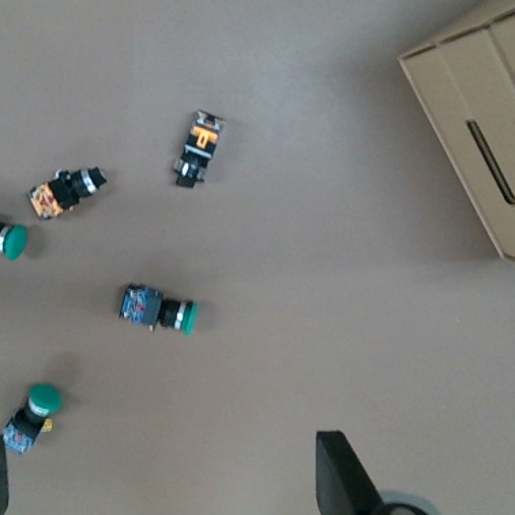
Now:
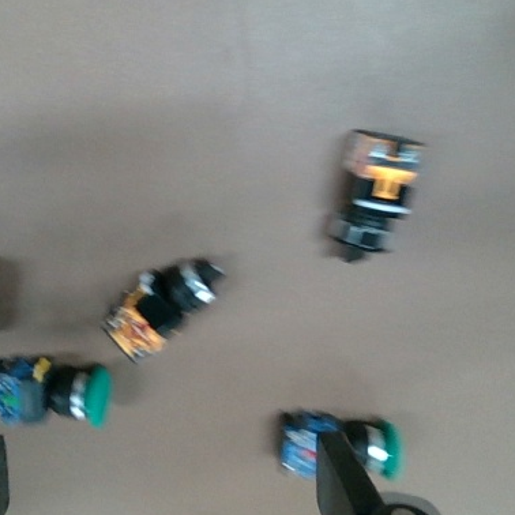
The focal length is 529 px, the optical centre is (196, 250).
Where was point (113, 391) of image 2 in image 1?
[27, 246]
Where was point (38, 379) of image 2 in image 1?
out of view
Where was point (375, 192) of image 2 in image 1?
[197, 143]
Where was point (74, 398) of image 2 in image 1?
[0, 238]
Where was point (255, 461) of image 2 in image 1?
[108, 315]
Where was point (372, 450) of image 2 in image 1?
[179, 315]
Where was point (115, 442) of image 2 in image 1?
[20, 282]
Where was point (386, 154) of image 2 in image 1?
[204, 122]
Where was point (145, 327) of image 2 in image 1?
[52, 199]
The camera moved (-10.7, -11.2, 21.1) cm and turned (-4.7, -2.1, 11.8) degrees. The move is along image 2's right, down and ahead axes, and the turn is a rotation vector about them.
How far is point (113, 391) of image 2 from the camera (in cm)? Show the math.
Same point in image 1: (27, 246)
Lens distortion: small
With the camera's turn undone = (27, 246) rotated by (4.7, 2.1, -11.8) degrees = (46, 235)
Parallax in y = 235 - 391 = -156 px
Pixels from centre = 235 - 250 = -15 px
Depth = (focal length · move down - pixels from centre · move ahead) / parallax = (529 · (-11.2) - (-15) · 21.1) / (-156) = (-5924.8 - (-316.5)) / (-156) = -5608.3 / (-156) = 36.0 cm
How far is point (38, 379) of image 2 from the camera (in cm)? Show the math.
Same point in image 1: out of view, so can't triangulate
Depth ≈ 33.2 cm
